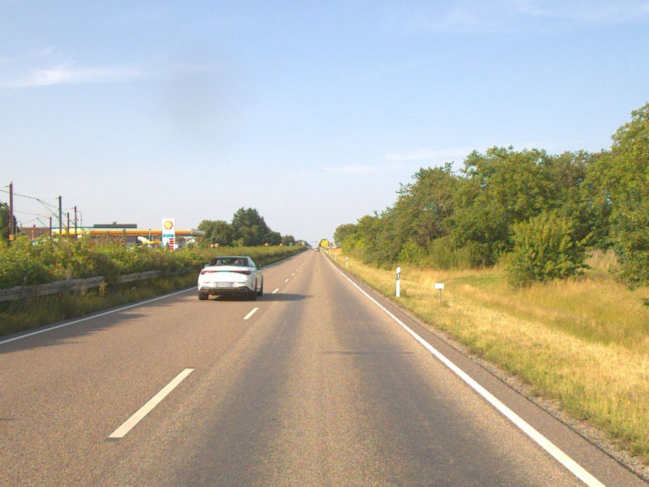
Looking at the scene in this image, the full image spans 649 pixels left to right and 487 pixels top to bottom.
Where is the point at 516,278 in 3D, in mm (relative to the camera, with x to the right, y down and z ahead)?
(9643, 1695, 40047)

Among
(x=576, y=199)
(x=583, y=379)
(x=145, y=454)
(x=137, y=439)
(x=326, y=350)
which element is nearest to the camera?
(x=145, y=454)

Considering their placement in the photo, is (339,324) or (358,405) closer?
(358,405)

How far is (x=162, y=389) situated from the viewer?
8.96m

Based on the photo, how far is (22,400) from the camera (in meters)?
8.29

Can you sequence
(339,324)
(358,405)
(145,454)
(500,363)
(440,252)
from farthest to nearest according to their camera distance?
(440,252) → (339,324) → (500,363) → (358,405) → (145,454)

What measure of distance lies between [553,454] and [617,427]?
4.03ft

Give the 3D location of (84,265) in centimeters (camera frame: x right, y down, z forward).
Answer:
(-662, 58, 2210)

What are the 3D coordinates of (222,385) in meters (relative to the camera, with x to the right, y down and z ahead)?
(-1.17, 1.56, 9.18)

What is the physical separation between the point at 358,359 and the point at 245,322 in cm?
639

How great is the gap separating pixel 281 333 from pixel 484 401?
7571 mm

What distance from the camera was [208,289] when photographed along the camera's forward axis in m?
23.9

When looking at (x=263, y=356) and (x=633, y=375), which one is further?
(x=263, y=356)

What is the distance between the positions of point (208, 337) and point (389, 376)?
5458mm

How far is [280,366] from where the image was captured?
10.9 metres

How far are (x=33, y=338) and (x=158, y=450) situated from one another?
29.4ft

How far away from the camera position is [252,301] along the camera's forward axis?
24915mm

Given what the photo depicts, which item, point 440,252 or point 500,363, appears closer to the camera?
point 500,363

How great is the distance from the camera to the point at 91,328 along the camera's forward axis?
1626 cm

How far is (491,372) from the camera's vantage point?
10.5m

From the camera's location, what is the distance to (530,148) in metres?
73.2

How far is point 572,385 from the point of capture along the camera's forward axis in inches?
355

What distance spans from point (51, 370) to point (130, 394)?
2.21 meters
